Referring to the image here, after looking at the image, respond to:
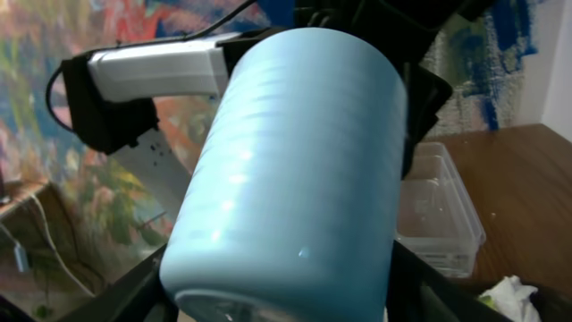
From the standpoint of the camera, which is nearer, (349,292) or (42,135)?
(349,292)

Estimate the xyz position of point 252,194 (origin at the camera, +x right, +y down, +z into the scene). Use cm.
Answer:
(-0.7, 0.8, 6.9)

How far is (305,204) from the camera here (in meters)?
0.068

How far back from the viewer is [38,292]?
136.4 cm

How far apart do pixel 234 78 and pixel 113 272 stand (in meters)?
1.830

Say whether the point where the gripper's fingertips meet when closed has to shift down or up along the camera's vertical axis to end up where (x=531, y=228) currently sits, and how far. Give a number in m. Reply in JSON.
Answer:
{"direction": "down", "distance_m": 0.095}

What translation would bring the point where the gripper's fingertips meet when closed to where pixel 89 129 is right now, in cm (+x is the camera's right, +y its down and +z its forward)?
(-23.6, -7.2, 25.6)

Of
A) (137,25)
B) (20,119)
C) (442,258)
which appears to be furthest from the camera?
(20,119)

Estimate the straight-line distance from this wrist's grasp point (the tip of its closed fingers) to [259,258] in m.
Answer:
0.036

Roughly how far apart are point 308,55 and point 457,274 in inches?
20.79

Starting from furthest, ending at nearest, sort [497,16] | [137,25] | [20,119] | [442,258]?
[20,119], [137,25], [497,16], [442,258]

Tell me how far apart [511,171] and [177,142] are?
1013mm

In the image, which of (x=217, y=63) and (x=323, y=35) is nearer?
(x=323, y=35)

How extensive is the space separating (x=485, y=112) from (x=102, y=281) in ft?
6.241

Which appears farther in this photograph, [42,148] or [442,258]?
[42,148]

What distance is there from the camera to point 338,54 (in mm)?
89

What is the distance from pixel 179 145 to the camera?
1071 millimetres

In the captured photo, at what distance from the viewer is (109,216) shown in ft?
4.432

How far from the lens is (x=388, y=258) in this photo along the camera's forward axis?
7.8cm

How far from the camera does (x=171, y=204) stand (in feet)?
1.411

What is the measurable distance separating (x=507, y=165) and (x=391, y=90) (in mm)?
804

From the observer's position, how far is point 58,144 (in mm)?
1192

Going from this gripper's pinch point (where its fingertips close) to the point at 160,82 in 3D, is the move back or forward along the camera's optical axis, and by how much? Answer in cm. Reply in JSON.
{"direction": "forward", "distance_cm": 21.4}

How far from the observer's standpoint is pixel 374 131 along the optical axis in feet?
0.273

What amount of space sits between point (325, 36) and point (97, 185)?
144.5cm

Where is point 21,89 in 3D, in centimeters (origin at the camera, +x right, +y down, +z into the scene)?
(-99.3, -26.3, 108.9)

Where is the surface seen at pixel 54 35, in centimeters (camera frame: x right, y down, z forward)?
(-76.8, -41.5, 96.2)
